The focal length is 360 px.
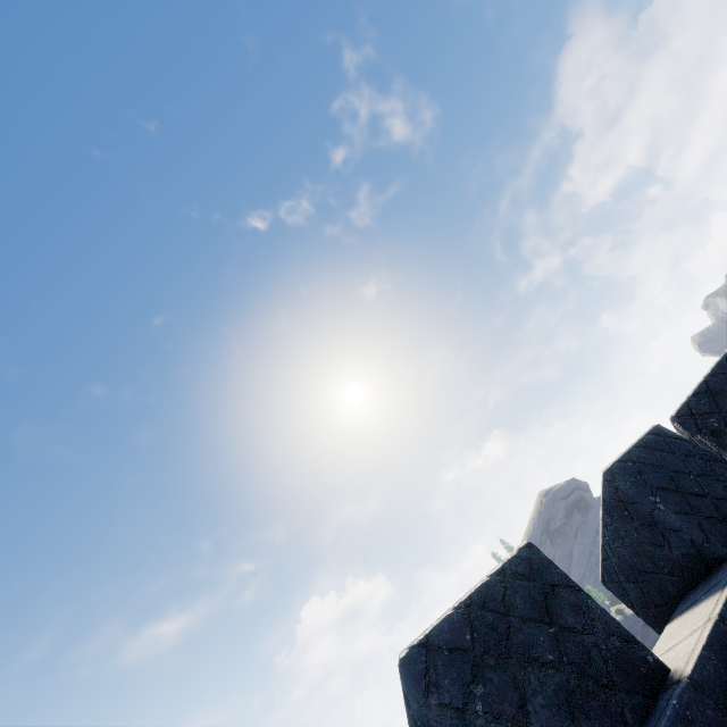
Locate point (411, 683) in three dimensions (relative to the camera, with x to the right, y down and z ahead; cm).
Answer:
(27, 179, 204)

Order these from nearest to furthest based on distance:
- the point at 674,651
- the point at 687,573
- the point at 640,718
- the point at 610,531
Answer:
1. the point at 640,718
2. the point at 674,651
3. the point at 687,573
4. the point at 610,531

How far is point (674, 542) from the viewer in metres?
3.10

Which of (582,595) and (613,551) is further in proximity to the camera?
(613,551)

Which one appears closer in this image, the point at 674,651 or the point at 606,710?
the point at 606,710

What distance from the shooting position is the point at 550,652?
2189 millimetres

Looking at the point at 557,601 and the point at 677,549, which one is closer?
the point at 557,601

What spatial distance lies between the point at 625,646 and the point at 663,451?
2274 mm

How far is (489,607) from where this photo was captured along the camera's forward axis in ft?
7.79

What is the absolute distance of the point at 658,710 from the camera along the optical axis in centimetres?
192

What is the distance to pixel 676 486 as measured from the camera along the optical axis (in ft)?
11.0

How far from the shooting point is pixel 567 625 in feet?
7.62

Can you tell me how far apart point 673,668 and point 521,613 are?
2.84ft

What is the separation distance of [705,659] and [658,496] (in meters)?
1.54

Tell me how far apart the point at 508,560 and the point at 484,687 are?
827mm

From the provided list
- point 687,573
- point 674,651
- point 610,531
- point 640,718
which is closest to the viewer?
point 640,718

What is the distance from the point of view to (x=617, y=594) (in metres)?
3.65

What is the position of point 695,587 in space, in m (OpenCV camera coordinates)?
(2.77, 1.87, 3.03)

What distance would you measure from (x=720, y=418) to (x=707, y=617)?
136 inches

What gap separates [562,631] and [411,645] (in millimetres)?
974

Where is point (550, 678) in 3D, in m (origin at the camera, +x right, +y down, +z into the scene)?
(1.07, 1.81, 2.08)

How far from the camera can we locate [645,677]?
83.7 inches

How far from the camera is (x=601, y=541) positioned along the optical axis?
144 inches
